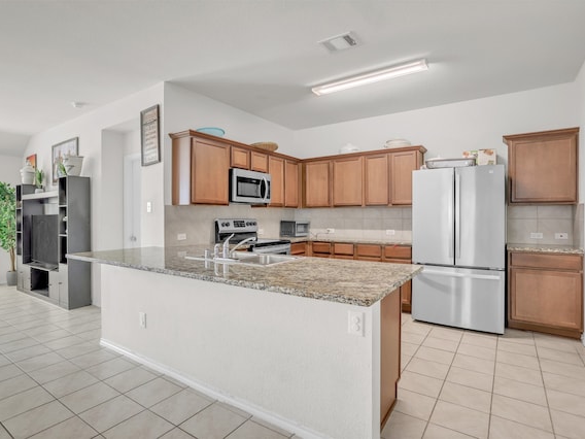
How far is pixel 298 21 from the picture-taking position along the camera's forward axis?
8.68 feet

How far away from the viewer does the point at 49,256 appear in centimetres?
502

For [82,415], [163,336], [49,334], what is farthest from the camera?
[49,334]

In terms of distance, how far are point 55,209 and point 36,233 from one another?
0.50m

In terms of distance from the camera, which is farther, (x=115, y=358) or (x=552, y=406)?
(x=115, y=358)

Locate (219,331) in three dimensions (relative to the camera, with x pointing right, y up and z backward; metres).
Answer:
(-0.49, -0.75, -2.28)

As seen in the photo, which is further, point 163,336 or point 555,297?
point 555,297

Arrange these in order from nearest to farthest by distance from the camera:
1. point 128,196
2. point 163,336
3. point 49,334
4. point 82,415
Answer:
point 82,415, point 163,336, point 49,334, point 128,196

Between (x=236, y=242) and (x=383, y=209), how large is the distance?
225cm

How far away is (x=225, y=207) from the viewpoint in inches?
180

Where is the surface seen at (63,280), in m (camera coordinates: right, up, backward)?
(-3.12, -0.83, -4.51)

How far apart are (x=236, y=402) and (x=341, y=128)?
4499 mm

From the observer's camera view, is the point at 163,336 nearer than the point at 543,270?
Yes

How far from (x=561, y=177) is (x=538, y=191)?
241 mm

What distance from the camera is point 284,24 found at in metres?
2.69

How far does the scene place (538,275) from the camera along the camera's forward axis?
3663mm

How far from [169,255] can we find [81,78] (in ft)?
7.56

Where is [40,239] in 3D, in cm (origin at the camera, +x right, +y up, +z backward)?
(-399, -32, -524)

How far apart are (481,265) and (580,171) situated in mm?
1375

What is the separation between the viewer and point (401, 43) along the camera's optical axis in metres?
3.02

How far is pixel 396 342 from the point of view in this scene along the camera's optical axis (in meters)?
2.22

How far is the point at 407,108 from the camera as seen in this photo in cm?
488

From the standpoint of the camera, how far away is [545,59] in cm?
340
